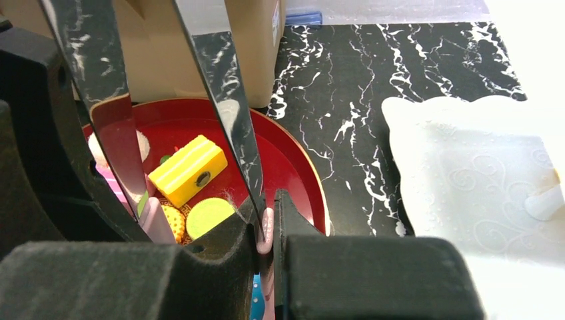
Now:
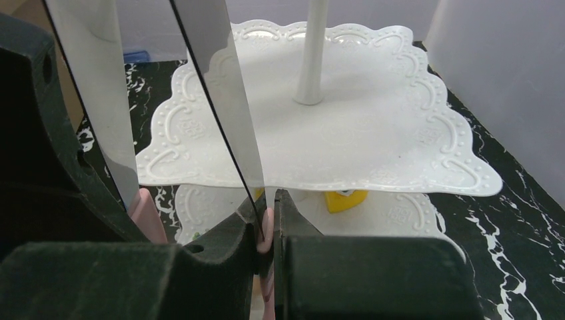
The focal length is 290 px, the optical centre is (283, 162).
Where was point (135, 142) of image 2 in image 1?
[328, 114]
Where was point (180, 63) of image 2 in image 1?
[356, 27]
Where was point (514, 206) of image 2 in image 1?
out of view
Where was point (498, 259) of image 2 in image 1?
out of view
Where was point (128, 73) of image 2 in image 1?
[303, 36]
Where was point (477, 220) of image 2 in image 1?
out of view
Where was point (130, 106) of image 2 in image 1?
[314, 73]
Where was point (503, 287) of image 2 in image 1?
out of view
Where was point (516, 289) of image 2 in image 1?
out of view
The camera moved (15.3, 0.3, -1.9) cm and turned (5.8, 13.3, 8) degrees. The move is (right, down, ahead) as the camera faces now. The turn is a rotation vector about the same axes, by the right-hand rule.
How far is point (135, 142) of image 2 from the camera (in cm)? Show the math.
Match in image 1: (328, 114)
Lens distortion: small
With the camera's turn undone = (328, 114) rotated by (-5.8, -13.3, -8) degrees = (255, 143)
Disparity in x = 255 - 135 = 120 px
Pixels from centre = 255 - 283 = -28 px
Depth = (focal length × move right - pixels from centre × move ahead) / disparity = (290 × 15.3 - (-28) × (-1.9)) / 120 = (4437 - 53.2) / 120 = 4383.8 / 120 = 36.5 cm
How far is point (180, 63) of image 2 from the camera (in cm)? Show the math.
Match in image 1: (356, 27)
Lens distortion: small
With the camera's turn undone = (356, 27) rotated by (-5.8, -13.3, -8) degrees = (270, 60)
Disparity in x = 270 - 180 = 90 px
Pixels from centre = 270 - 283 = -13 px
Depth = (focal length × move right - pixels from centre × move ahead) / disparity = (290 × 15.3 - (-13) × (-1.9)) / 90 = (4437 - 24.7) / 90 = 4412.3 / 90 = 49.0 cm
